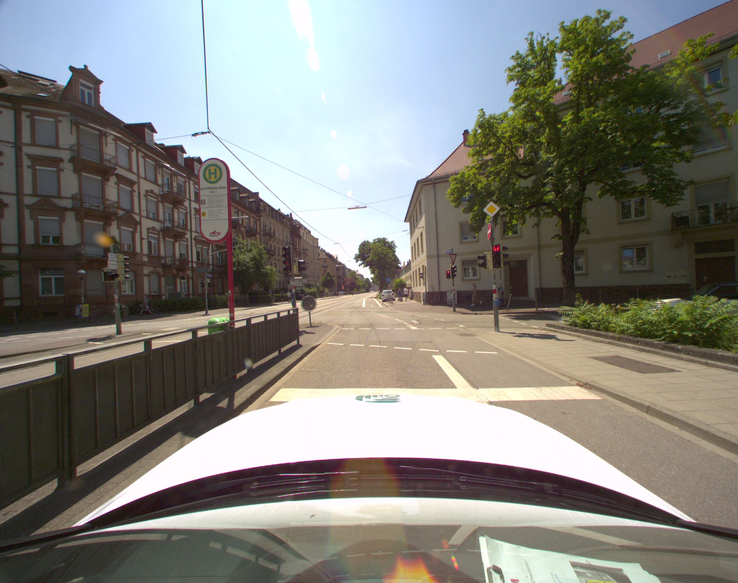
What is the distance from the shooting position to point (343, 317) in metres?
16.1

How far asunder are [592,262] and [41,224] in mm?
38777

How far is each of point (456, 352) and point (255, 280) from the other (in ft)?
115

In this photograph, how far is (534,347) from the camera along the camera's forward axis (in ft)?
22.9

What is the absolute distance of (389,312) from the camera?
777 inches

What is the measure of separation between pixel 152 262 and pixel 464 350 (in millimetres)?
31365

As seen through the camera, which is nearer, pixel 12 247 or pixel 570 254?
pixel 570 254

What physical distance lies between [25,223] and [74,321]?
8439 millimetres

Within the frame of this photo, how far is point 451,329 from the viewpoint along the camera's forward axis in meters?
10.7

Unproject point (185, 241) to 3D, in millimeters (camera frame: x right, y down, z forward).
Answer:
(-21575, -5436, 31605)

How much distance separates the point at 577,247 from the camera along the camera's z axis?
18499 mm

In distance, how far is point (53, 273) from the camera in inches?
807

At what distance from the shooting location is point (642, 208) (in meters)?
16.9

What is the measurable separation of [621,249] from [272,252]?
167ft

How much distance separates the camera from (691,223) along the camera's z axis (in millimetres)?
15276

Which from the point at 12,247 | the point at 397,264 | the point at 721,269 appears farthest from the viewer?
the point at 397,264

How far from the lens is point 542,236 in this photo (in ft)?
64.4

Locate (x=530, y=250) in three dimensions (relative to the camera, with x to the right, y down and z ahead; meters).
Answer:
(11.33, -2.83, 20.03)

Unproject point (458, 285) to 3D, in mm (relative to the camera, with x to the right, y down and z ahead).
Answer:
(6836, -345, 22430)

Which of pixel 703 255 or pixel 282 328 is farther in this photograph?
pixel 703 255

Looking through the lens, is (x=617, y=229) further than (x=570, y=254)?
Yes

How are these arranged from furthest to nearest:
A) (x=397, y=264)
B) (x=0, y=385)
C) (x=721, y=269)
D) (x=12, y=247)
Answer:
(x=397, y=264) > (x=12, y=247) > (x=721, y=269) > (x=0, y=385)

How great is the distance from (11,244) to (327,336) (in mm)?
26604
